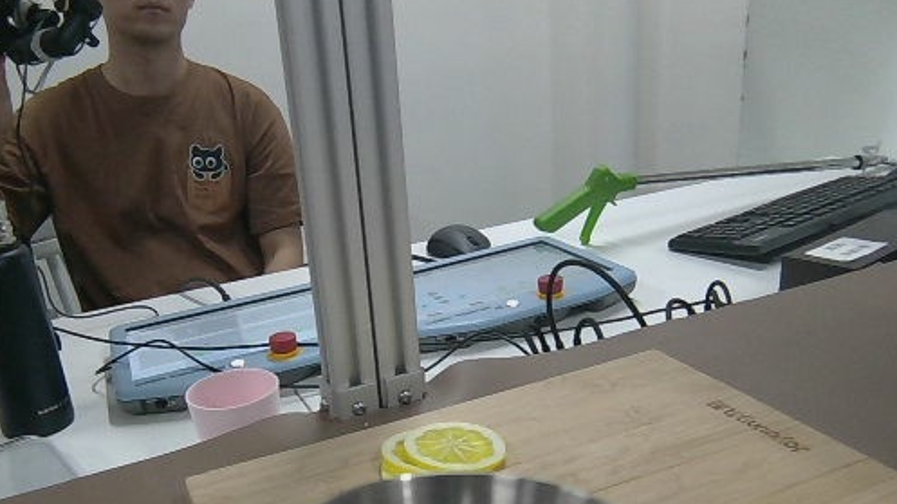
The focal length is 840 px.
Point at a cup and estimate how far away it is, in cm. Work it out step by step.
Location: (230, 400)
Edges: (192, 413), (278, 382)
Apparent size = √((278 − 192)² + (413 − 382)²) = 91 px
Real size ≈ 7.6 cm
Distance = focal length × real size / apparent size = 840 × 7.6 / 91 = 70.2 cm
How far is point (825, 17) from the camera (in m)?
2.214
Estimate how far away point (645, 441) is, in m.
0.473
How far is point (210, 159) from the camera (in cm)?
148.0
